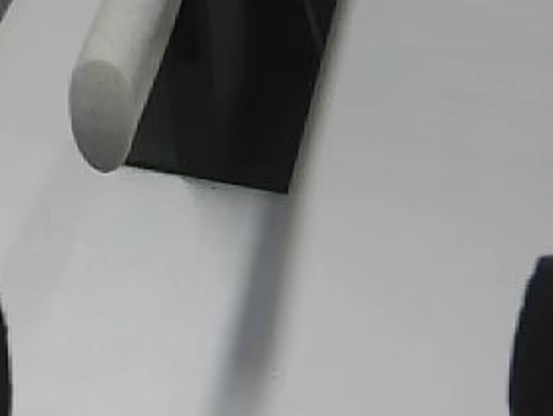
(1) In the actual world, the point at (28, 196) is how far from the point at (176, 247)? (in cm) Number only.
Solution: 6.9
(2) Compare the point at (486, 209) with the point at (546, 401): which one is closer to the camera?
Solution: point at (546, 401)
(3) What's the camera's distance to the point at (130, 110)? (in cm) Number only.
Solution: 26.4
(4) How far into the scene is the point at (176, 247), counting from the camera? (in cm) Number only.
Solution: 39.9
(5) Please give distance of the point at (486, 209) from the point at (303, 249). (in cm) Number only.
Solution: 7.9
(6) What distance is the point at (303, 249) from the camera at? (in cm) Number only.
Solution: 39.9
